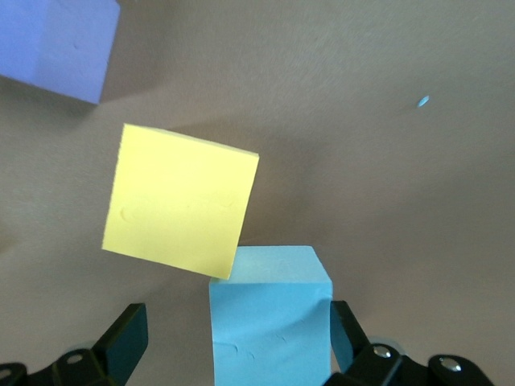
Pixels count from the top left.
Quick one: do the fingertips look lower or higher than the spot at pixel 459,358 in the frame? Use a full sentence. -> In the frame, the fingertips appear higher than the spot at pixel 459,358.
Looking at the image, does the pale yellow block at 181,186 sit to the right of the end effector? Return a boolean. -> False
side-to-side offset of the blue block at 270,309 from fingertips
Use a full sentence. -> The off-center distance of the blue block at 270,309 from the gripper centerline is 0.016 meters to the right.
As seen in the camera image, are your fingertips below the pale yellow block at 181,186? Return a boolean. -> True.
